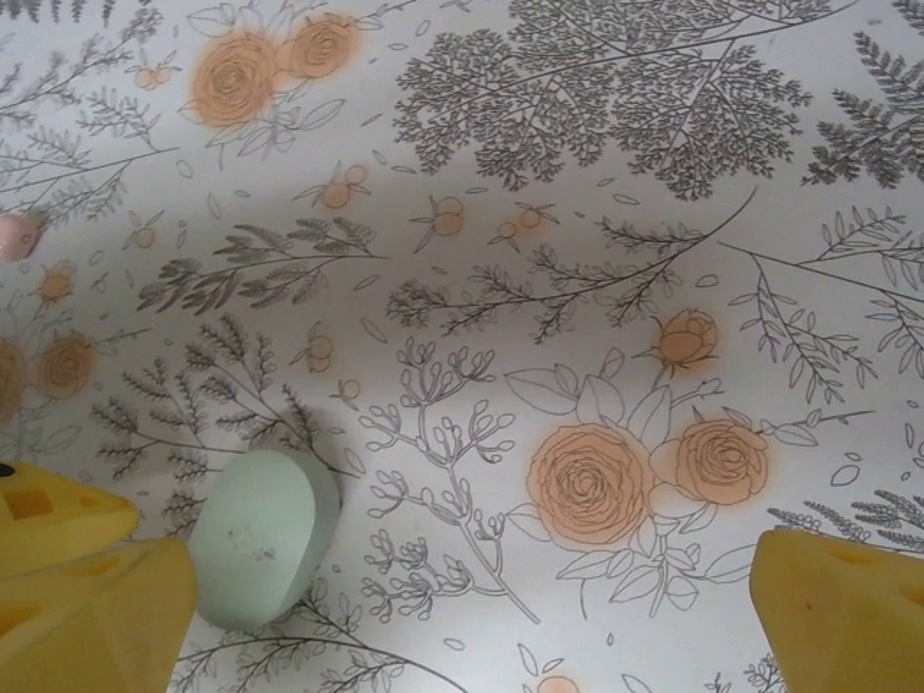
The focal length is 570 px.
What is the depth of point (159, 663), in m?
0.085
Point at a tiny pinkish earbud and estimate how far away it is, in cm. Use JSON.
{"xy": [18, 230], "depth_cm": 24.5}
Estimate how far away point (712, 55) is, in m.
0.194
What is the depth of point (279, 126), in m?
0.232
